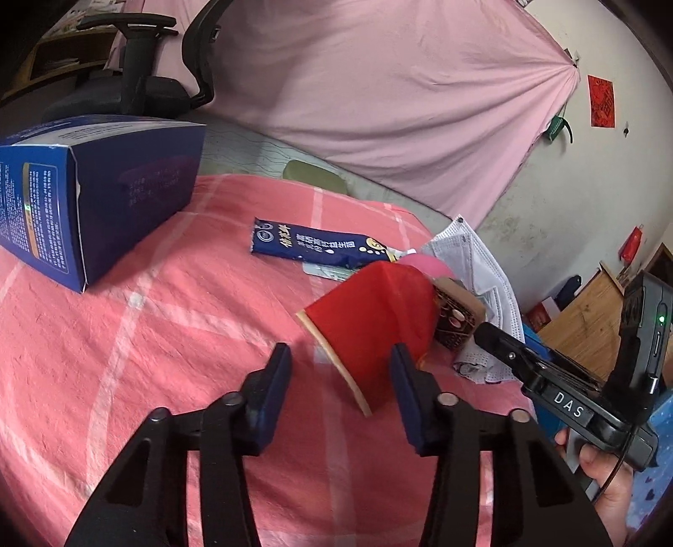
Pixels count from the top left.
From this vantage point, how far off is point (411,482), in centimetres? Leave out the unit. 9.5
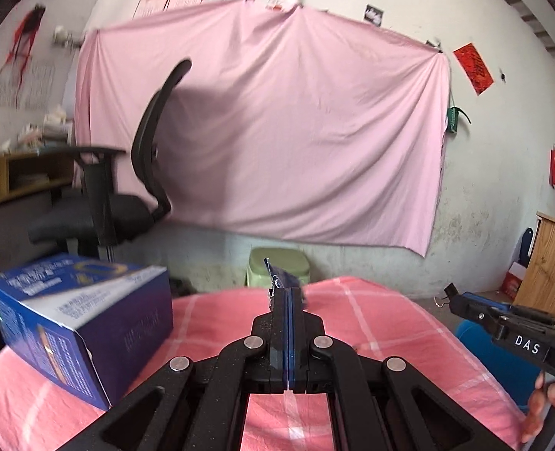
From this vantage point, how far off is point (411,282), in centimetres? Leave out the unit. 122.3
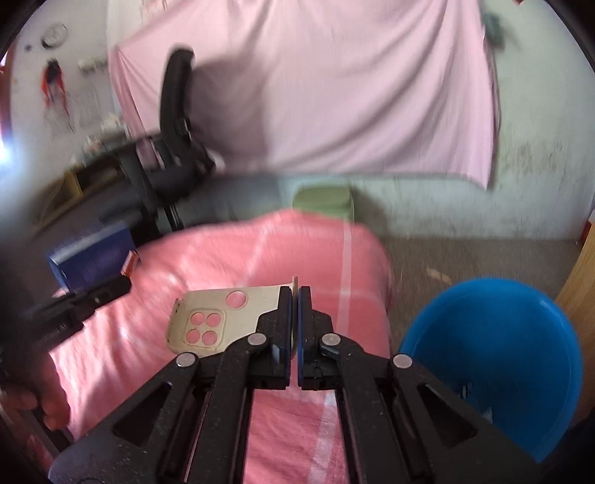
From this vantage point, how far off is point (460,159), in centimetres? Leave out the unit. 76.6
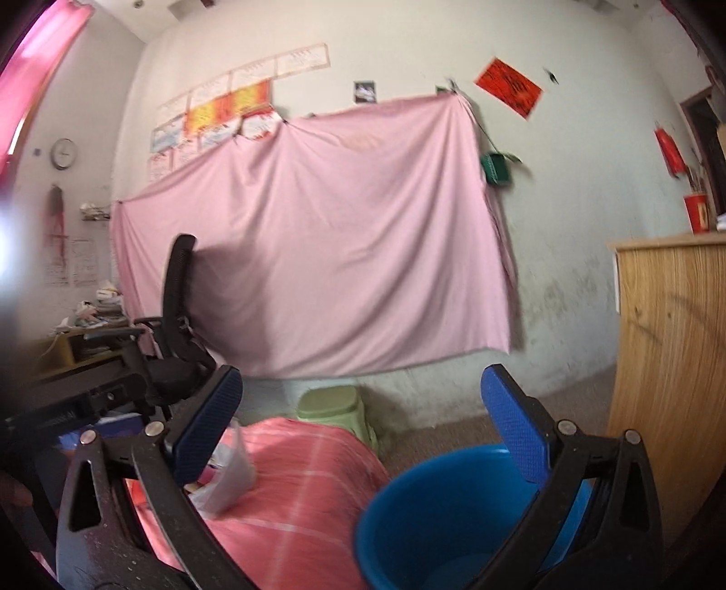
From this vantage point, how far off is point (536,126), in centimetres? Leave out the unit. 102.9
